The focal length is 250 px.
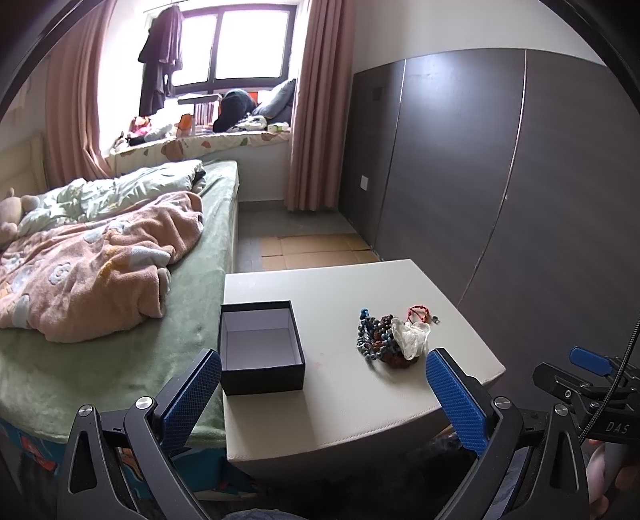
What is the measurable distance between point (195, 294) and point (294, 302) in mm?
193

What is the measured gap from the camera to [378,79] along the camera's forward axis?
3.691 ft

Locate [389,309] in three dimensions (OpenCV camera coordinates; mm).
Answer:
(126, 59, 446)

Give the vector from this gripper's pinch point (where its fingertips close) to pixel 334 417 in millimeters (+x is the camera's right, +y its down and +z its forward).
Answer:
(16, 137, 139)

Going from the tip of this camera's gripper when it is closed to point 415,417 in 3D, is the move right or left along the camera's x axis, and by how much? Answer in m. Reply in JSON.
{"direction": "right", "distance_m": 0.121}

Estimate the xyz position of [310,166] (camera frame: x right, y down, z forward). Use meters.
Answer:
(-0.086, -0.817, 1.670)

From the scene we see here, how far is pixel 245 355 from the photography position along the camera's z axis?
0.328 meters

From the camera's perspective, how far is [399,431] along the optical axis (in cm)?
28.2

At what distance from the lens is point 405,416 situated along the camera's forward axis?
27.0 cm

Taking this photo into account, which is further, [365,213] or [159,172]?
[365,213]

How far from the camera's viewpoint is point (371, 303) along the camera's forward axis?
45.7cm

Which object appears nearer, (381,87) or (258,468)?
(258,468)

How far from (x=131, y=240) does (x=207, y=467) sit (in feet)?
1.559

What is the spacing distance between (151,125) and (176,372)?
106.91 inches

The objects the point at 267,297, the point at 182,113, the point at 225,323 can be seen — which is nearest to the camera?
the point at 225,323

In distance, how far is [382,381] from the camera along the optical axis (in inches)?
12.59

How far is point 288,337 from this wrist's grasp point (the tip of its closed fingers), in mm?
248

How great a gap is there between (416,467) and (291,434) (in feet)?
1.840

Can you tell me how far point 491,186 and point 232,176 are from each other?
3.999 feet

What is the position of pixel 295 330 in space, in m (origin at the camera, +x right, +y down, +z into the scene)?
(-0.035, 0.068, 0.314)

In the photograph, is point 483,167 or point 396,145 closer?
point 483,167

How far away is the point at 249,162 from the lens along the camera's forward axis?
1.655 m

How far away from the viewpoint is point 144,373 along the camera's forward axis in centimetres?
27.4

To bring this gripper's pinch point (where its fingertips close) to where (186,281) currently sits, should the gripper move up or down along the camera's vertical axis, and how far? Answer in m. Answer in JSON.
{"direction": "up", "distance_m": 0.027}

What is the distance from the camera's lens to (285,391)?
295mm

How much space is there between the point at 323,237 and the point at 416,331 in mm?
1333

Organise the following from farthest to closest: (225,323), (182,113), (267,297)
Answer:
(182,113), (267,297), (225,323)
